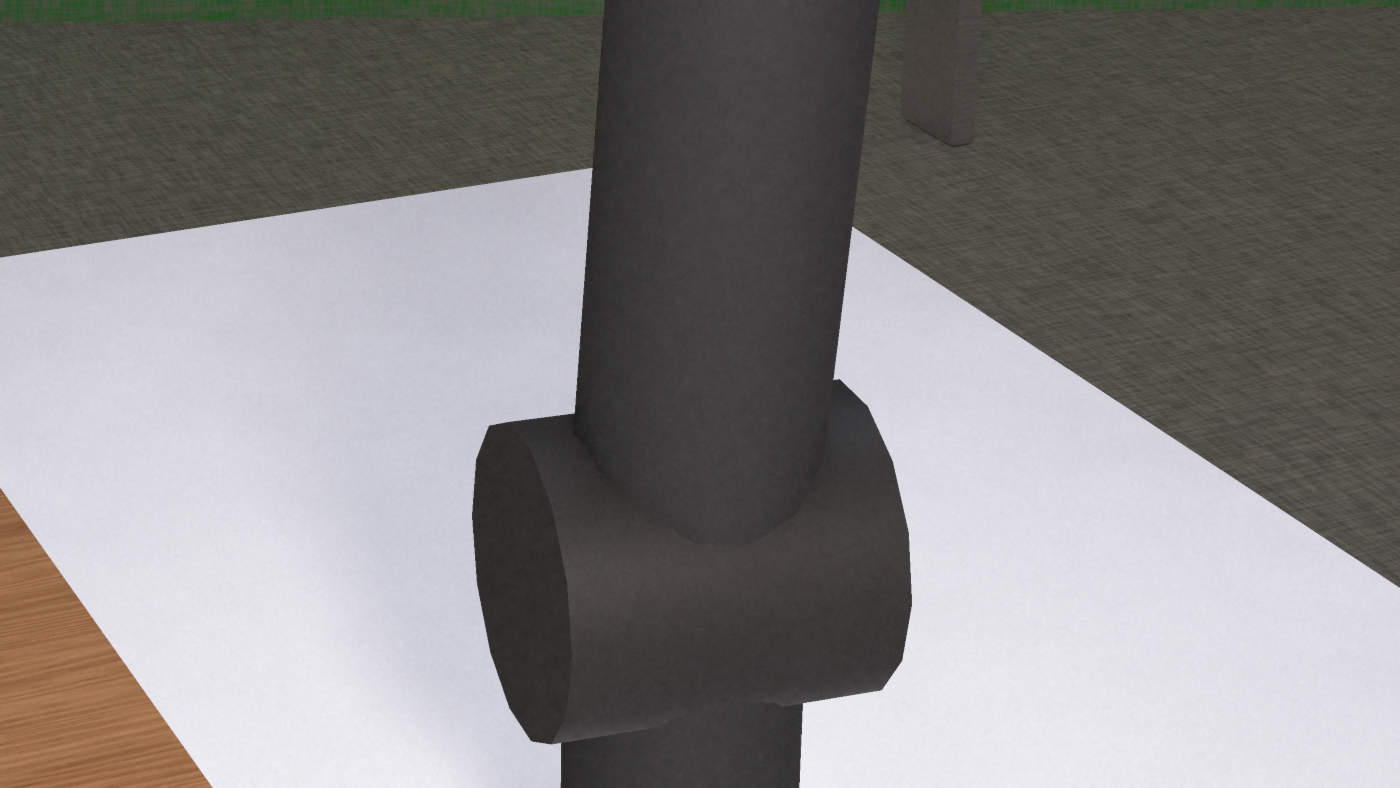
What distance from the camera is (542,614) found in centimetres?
63.6

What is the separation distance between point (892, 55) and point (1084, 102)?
293 millimetres

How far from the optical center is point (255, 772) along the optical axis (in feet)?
2.698

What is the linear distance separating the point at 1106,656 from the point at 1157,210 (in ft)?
9.746

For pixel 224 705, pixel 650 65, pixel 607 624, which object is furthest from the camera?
pixel 224 705

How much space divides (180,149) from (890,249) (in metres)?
0.880

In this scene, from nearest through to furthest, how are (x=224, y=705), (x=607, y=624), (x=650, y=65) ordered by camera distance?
(x=650, y=65)
(x=607, y=624)
(x=224, y=705)

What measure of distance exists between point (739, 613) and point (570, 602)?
34 mm

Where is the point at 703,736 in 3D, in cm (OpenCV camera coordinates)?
(0.1, 6.8, 64.9)

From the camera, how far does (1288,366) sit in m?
3.402

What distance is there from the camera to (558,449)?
631 millimetres

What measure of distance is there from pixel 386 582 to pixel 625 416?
0.313m

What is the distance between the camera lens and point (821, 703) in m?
0.862

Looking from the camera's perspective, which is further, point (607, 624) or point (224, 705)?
point (224, 705)

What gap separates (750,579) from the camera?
0.631 metres

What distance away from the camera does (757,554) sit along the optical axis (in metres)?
0.631

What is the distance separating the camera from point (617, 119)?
1.941 feet

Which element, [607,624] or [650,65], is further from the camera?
[607,624]

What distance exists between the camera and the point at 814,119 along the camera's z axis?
584 mm

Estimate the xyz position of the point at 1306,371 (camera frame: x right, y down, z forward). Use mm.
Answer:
(627, -23, 3391)

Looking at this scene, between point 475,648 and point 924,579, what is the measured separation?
0.435 ft

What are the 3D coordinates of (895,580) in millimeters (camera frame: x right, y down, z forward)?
(38, 36, 642)

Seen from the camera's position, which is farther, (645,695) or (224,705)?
(224,705)
